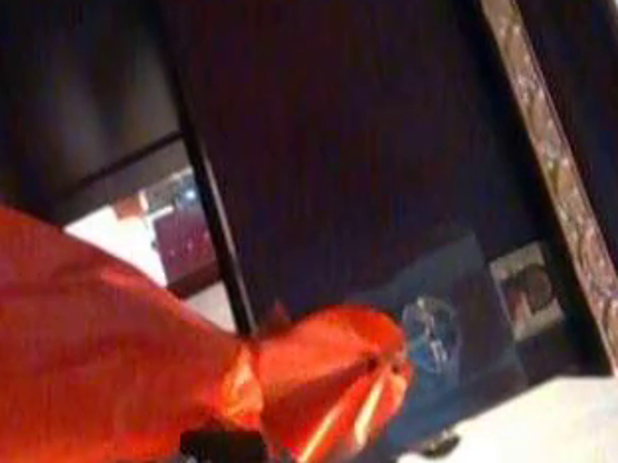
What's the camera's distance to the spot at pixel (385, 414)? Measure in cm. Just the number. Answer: 26.5
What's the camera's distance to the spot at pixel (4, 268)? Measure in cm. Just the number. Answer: 23.3
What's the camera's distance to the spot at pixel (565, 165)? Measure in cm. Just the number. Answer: 29.2
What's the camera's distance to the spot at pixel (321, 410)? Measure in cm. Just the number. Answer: 25.6
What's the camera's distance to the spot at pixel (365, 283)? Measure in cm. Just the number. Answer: 29.2
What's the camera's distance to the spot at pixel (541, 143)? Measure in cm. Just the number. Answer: 29.4
